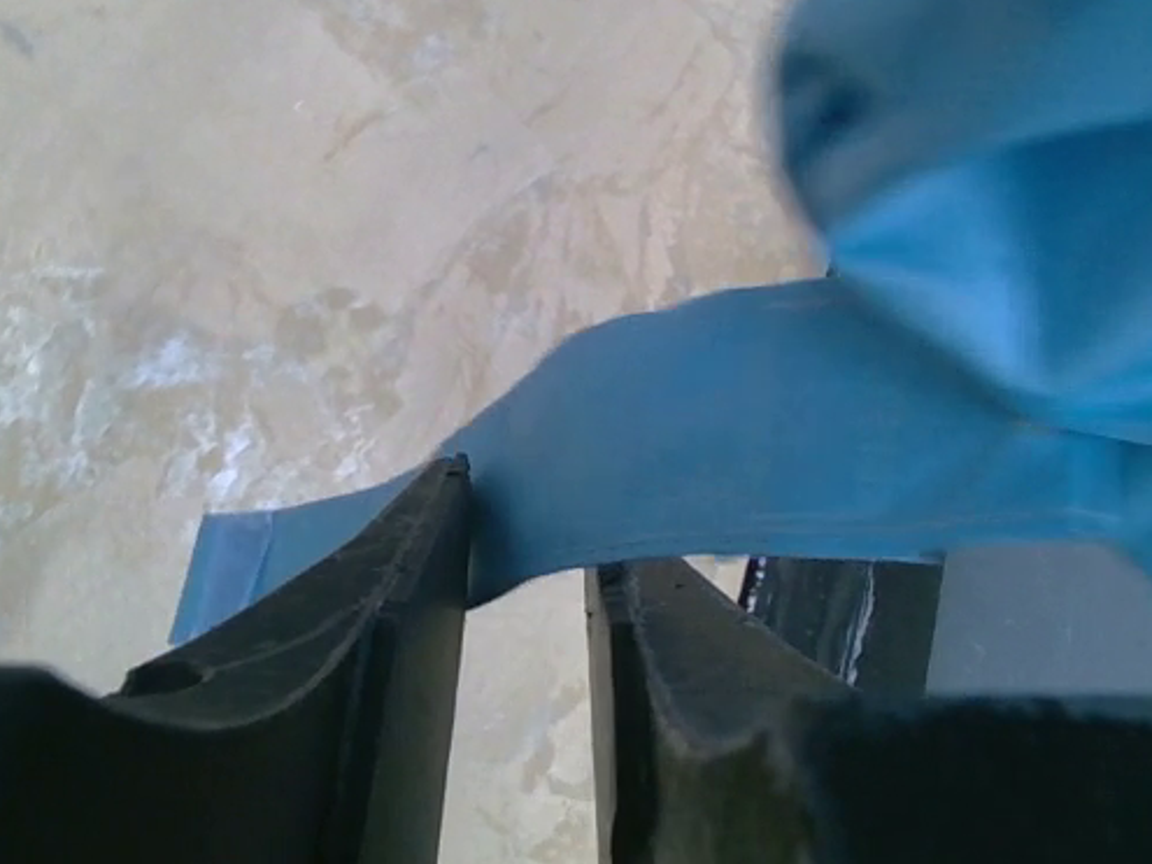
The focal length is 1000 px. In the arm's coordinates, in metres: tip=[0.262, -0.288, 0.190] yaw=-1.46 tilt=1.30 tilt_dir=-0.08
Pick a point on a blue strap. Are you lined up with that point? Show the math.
Blue strap: pixel (745, 432)
Spot straight below the gripper: (527, 487)
Error right in the picture ≈ 0.000 m
Error up in the picture ≈ -0.003 m
Picture right, in the arm's axes = (cos(yaw), sin(yaw)) = (cos(-1.46), sin(-1.46)) = (0.111, -0.994)
Picture up, in the arm's axes = (-sin(yaw), cos(yaw)) = (0.994, 0.111)
Move = error right × picture right + error up × picture up = 0.000 × (0.111, -0.994) + (-0.003) × (0.994, 0.111) = (-0.003, 0.000) m
New position = tip + move = (0.262, -0.288) + (-0.003, 0.000) = (0.259, -0.288) m
Length of the move = √((-0.003)² + 0.000²) = 0.003 m
Lined up (within 0.02 m)? 0.003 < 0.02, so yes
